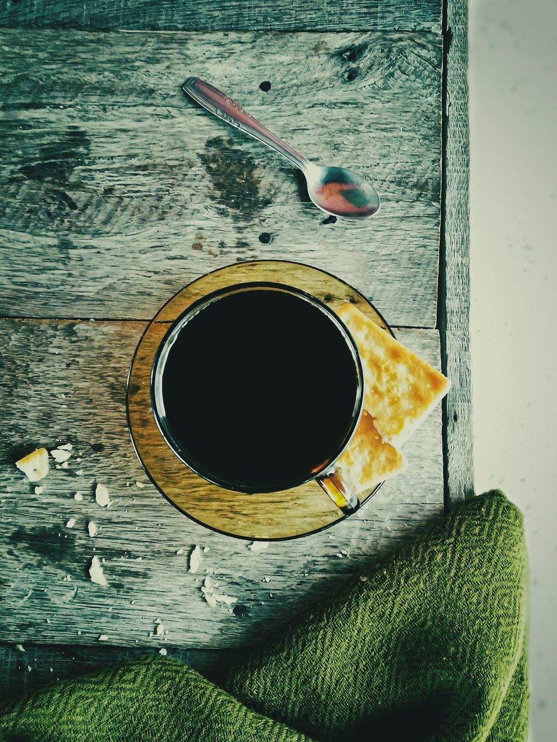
What's larger, the metal spoon or the spoon handle at pixel (240, 119)?
=> the metal spoon
Would you mind estimating how wide the black coffee is, in metres?
=> approximately 0.093 metres
Along whichever side is longest, how long is the cracker at pixel (394, 379), in metres?
=> approximately 0.071 metres
Q: distance between the metal spoon at pixel (317, 177) and the spoon handle at pixel (240, 119), in metres?
=> approximately 0.052 metres
